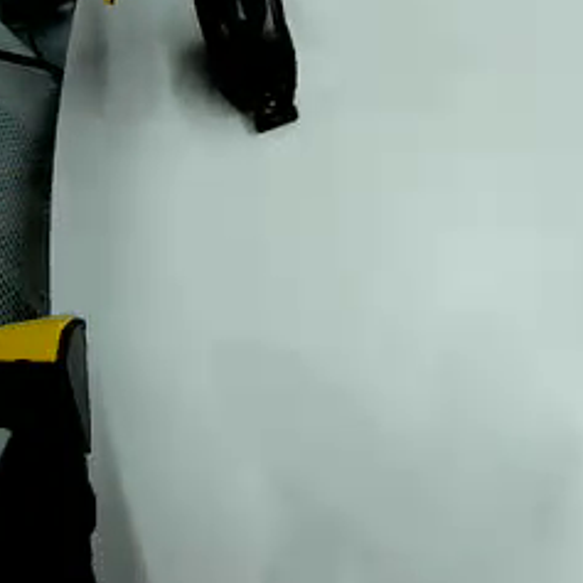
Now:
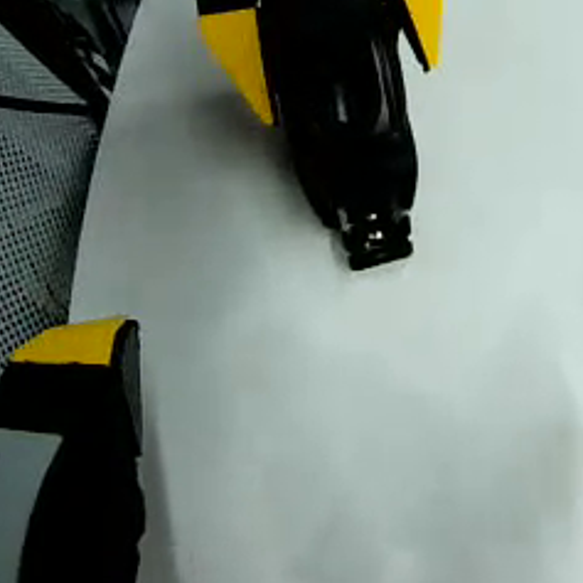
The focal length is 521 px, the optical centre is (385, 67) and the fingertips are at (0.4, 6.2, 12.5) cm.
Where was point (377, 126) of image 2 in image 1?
[264, 29]
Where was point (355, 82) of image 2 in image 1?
out of view
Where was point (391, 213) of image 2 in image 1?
[287, 87]
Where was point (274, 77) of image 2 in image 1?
[197, 1]
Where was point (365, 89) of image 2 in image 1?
[256, 1]
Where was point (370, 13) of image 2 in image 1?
out of view
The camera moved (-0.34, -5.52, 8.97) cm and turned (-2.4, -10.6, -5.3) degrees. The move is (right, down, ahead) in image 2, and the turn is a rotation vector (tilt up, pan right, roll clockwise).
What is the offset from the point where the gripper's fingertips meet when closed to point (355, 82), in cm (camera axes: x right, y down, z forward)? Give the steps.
In image 1: out of view, so can't triangulate
Depth by eye ~ 16.8 cm
Right of the camera = (x - centre x) * depth / focal length = (355 - 385) * 16.8 / 521 = -1.0 cm
Down from the camera = (y - centre y) * depth / focal length = (82 - 67) * 16.8 / 521 = 0.5 cm
Offset = (right, down, depth) - fingertips = (-1.0, 0.5, 16.8) - (0.4, 6.2, 12.5) = (-1.4, -5.7, 4.3) cm
Is that point where the fingertips would close? no
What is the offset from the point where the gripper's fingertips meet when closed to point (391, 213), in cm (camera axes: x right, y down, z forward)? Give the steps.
In image 1: (287, 87)
Lens distortion: small
Without the rotation = (287, 87) rotated by (2.4, 10.6, 5.3) degrees = (384, 60)
Disparity in y = 60 - 213 = -153 px
Pixels from centre = 60 - 67 = -7 px
Depth = (focal length * move down - pixels from centre * move ahead) / disparity = (521 * (-5.52) - (-7) * 8.97) / (-153) = (-2875.92 - (-62.79)) / (-153) = -2813.13 / (-153) = 18.4 cm
Right of the camera = (x - centre x) * depth / focal length = (391 - 385) * 18.4 / 521 = 0.2 cm
Down from the camera = (y - centre y) * depth / focal length = (213 - 67) * 18.4 / 521 = 5.2 cm
Offset = (right, down, depth) - fingertips = (0.2, 5.2, 18.4) - (0.4, 6.2, 12.5) = (-0.2, -1.0, 5.9) cm
Is that point where the fingertips would close? no
